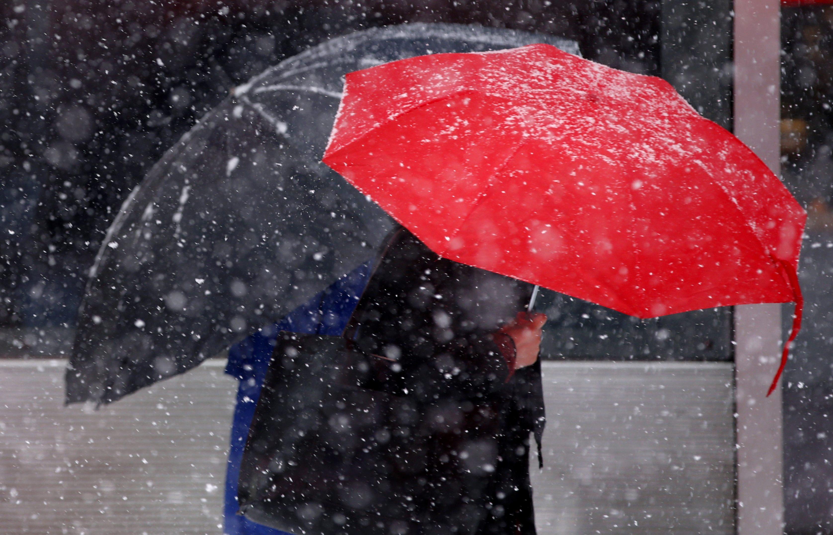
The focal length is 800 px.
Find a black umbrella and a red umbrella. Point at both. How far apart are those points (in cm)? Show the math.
Black umbrella: pixel (241, 216), depth ≈ 160.7 cm
Red umbrella: pixel (571, 181), depth ≈ 130.1 cm
Gap in the image plane ≈ 60.6 cm
Depth gap = 160.7 - 130.1 = 30.6 cm
Straight-line distance = √(gap in the image plane² + depth gap²) = √(60.6² + 30.6²) = 67.9 cm
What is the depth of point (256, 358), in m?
1.734
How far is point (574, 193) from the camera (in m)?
1.297
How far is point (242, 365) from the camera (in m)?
1.737
